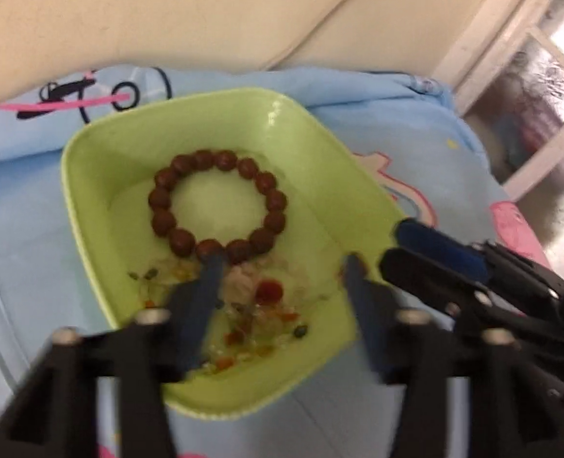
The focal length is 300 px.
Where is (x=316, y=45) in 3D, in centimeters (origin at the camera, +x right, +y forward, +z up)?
(3.7, 27.2, 19.2)

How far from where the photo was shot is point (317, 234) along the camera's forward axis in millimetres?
218

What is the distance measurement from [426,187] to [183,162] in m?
0.256

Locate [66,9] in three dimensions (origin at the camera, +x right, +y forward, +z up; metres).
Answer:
(-0.141, 0.115, 0.134)

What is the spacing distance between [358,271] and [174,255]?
0.368 ft

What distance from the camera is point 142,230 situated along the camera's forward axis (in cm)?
17.2

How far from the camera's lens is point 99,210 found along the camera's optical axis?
0.151m

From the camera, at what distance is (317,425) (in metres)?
0.151

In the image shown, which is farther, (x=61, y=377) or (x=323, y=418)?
(x=323, y=418)

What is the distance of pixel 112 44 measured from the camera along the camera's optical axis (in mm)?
161

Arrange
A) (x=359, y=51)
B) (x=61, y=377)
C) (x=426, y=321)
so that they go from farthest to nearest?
(x=359, y=51) > (x=426, y=321) > (x=61, y=377)

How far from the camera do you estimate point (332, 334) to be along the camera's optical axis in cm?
14.5

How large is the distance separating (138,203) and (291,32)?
0.683ft

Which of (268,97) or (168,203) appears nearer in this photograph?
(168,203)

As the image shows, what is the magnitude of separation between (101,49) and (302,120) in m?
0.163

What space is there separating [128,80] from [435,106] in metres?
0.419

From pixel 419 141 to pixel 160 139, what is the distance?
12.46 inches

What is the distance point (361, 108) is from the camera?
1.080ft

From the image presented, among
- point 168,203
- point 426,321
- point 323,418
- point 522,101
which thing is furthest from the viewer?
point 522,101

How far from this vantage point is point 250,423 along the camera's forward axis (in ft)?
0.463

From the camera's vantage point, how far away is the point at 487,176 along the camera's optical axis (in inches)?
15.27

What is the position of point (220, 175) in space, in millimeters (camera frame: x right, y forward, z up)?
(-46, 215, 39)

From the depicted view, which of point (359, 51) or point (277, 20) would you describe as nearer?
point (277, 20)
